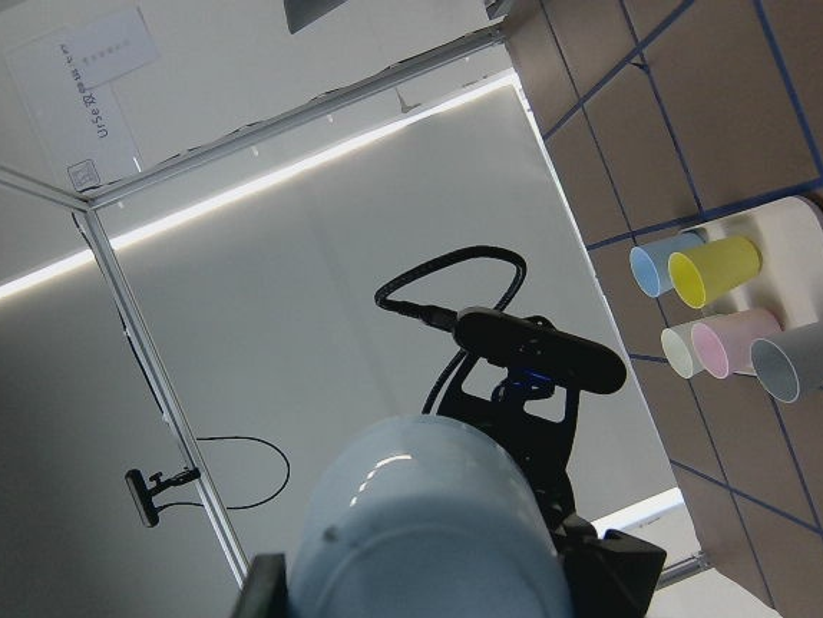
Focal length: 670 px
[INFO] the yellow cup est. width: 2.4 inches
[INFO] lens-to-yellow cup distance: 31.7 inches
